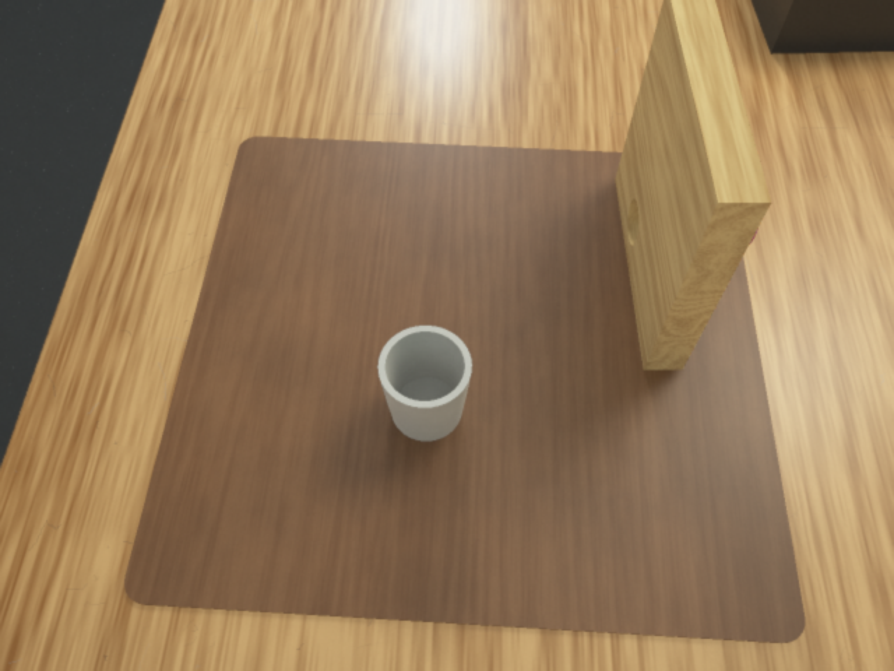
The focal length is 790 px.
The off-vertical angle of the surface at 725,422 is 90°.
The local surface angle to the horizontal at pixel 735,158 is 0°.
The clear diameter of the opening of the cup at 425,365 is 4.6 cm.
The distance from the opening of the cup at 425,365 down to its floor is 5.0 cm.
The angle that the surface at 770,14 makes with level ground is 90°.
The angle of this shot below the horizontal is 59°.
